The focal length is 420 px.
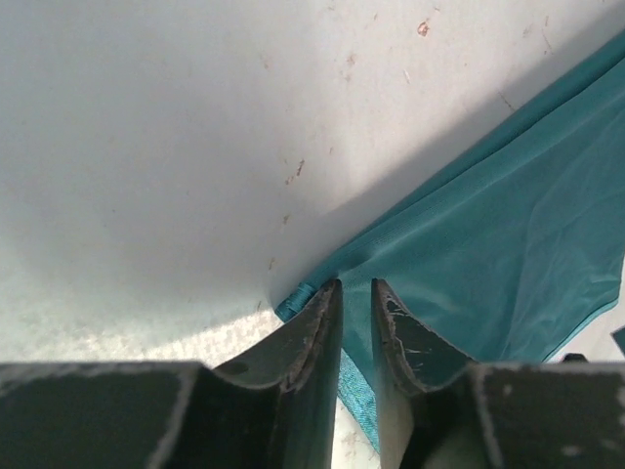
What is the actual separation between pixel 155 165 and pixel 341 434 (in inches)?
6.41

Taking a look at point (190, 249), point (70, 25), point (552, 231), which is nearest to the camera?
point (70, 25)

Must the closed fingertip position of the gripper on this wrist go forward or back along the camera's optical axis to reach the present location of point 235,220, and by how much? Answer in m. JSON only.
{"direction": "back", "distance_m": 0.028}

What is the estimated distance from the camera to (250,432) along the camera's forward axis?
46 millimetres

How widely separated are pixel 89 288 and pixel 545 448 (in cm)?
10.6

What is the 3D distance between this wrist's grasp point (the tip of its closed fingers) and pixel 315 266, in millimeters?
15

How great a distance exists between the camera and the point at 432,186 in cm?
15.9

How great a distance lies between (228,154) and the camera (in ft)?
0.36

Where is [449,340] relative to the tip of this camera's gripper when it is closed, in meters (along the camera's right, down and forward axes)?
(0.061, 0.040, 0.073)

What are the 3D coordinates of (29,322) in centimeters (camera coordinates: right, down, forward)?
(-6.5, 2.1, 10.4)

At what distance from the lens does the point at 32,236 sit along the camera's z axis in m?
0.10

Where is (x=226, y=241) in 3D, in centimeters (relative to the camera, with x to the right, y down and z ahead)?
(-2.4, 0.2, 12.2)

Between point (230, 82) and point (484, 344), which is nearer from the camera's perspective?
point (230, 82)

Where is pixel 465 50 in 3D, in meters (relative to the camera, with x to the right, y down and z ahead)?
(0.052, -0.062, 0.137)

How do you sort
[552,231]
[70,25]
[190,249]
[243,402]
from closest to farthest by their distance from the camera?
1. [243,402]
2. [70,25]
3. [190,249]
4. [552,231]

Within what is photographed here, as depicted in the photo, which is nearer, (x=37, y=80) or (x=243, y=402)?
(x=243, y=402)

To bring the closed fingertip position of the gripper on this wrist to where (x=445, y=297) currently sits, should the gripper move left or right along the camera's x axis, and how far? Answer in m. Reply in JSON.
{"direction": "right", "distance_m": 0.052}

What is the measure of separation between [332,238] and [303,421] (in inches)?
3.40

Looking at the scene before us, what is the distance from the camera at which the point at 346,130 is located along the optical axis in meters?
0.13

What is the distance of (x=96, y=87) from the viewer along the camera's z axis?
0.09 metres

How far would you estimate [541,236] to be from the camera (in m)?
0.23

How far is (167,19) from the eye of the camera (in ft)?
0.30

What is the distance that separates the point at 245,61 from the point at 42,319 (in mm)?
78

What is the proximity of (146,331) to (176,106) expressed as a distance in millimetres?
62

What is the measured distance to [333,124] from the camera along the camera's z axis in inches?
4.84

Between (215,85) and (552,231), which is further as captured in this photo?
(552,231)
